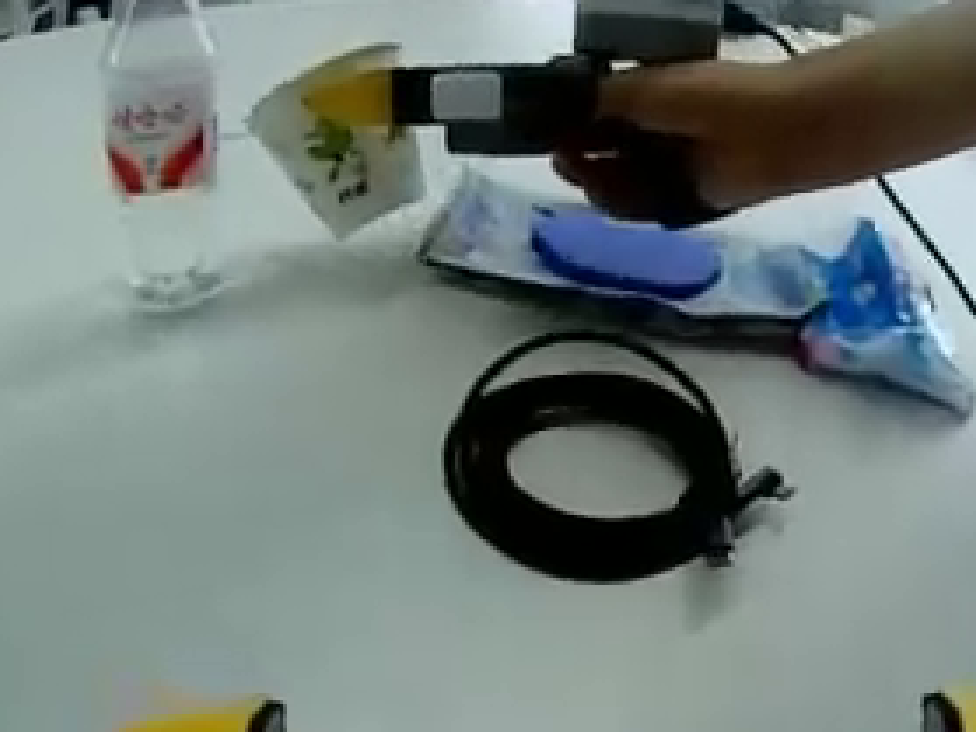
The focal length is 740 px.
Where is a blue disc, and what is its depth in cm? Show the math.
Position in the image: (599, 250)
Endpoints: (533, 236), (717, 277)
Span in pixels = sqrt((717 - 533)^2 + (277 - 236)^2) = 189 px
Real span: about 10.5 cm
Depth = focal length * real span / span in pixels = 740 * 10.5 / 189 = 41.1 cm
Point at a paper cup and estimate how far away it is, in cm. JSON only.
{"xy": [351, 176], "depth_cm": 33.0}
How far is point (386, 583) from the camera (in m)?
0.23
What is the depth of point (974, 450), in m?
0.34
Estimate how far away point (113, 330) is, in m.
0.30
